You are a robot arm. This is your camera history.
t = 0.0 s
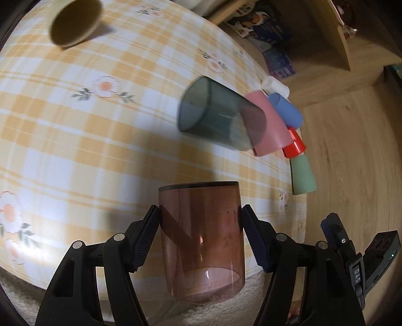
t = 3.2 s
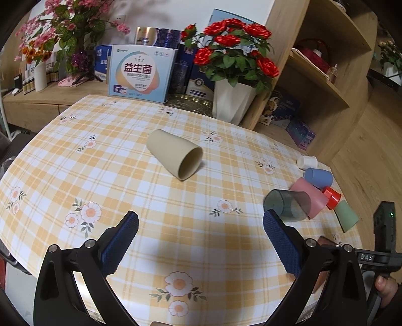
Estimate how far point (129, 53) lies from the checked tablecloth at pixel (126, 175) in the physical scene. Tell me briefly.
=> About 511 millimetres.
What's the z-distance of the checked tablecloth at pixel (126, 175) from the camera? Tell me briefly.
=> I'd estimate 268 millimetres.
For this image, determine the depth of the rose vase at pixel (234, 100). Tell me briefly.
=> The rose vase at pixel (234, 100) sits about 503 millimetres away.
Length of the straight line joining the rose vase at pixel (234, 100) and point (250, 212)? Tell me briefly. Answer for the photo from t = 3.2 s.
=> Approximately 389 millimetres.
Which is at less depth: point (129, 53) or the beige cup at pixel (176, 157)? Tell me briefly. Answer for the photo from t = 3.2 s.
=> The beige cup at pixel (176, 157) is in front.
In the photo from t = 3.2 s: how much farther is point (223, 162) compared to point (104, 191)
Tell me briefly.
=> The gap is 151 millimetres.
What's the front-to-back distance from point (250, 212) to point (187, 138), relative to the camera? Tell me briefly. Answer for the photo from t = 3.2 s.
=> Around 122 millimetres deeper.
